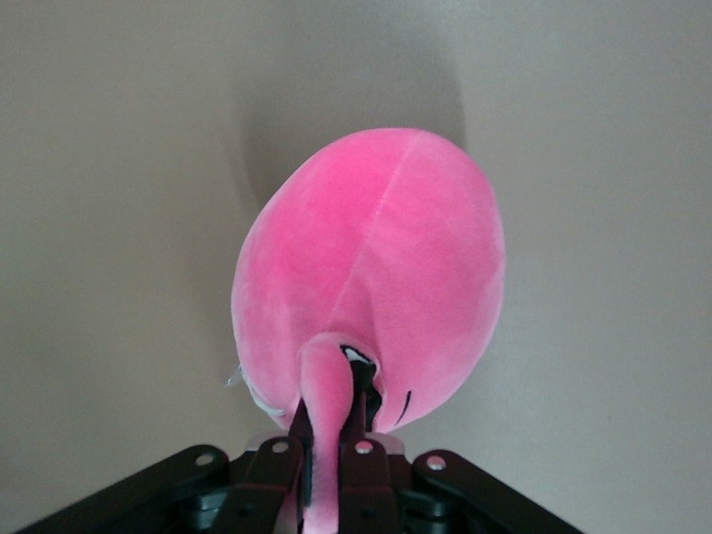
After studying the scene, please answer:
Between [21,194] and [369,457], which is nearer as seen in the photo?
[369,457]

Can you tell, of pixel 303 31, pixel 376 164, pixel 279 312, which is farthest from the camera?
pixel 303 31

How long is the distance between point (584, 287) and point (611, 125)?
0.119 meters

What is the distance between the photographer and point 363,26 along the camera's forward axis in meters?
0.271

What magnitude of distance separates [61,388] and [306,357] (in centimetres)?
44.4

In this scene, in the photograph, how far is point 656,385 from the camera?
13.99 inches

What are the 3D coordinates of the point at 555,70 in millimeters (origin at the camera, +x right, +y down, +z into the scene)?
(123, -126, 268)

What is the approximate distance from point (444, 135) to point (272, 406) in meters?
0.211

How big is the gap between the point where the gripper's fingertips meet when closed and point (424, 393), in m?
0.042

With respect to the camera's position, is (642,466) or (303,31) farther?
(642,466)

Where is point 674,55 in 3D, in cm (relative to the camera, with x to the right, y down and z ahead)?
(18.9, -13.0, 25.7)

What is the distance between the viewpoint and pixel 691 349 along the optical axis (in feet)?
1.107

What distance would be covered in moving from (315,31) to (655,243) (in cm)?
27.7

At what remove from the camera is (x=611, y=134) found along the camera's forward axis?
27.9 centimetres

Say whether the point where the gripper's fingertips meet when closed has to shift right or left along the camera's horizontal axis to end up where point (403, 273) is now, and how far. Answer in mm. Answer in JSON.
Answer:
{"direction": "right", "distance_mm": 28}

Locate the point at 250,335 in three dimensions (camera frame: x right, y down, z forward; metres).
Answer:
(-0.045, 0.026, 0.178)

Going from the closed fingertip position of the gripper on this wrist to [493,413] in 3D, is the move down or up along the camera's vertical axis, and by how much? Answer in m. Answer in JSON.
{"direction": "down", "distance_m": 0.067}

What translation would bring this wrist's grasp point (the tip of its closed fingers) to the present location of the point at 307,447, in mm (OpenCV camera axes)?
(-5, -10, -37)

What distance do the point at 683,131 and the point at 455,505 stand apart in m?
0.292

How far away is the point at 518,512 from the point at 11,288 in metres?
0.483

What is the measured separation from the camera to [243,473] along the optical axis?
112 mm

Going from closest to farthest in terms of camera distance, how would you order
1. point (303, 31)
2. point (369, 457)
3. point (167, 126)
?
point (369, 457), point (303, 31), point (167, 126)

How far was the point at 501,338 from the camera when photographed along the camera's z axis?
1.169 ft

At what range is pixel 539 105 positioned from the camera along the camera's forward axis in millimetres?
278

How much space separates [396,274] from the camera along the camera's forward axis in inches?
6.99

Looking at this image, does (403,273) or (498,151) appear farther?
(498,151)

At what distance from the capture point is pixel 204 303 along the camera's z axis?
1.255 ft
